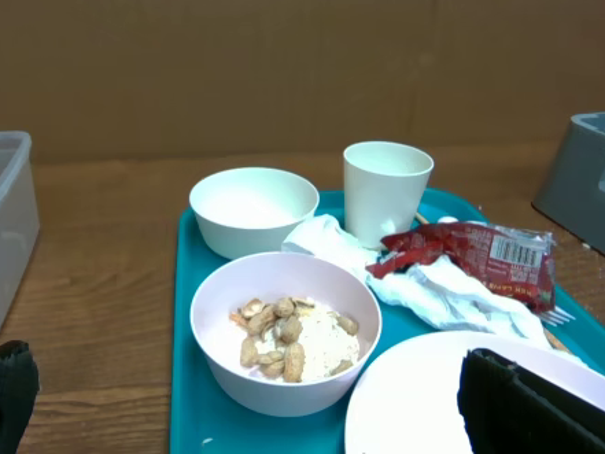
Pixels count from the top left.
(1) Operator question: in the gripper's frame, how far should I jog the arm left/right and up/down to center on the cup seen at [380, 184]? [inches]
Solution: right 4.3 inches; down 2.9 inches
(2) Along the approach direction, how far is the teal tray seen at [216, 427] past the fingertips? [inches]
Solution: approx. 4.2 inches
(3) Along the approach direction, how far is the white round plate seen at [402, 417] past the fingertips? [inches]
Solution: approx. 4.4 inches
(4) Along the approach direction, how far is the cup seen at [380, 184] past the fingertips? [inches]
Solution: approx. 10.8 inches
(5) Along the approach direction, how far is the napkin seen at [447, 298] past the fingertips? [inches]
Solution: approx. 7.5 inches
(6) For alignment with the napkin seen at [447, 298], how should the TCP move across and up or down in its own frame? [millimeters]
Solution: right 145 millimeters; down 129 millimeters
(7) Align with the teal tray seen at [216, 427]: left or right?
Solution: left
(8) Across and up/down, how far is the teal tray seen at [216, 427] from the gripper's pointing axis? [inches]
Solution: left 0.7 inches; down 6.3 inches
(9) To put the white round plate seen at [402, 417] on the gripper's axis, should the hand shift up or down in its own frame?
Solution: down
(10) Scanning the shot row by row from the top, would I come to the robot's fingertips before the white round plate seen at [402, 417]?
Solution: yes
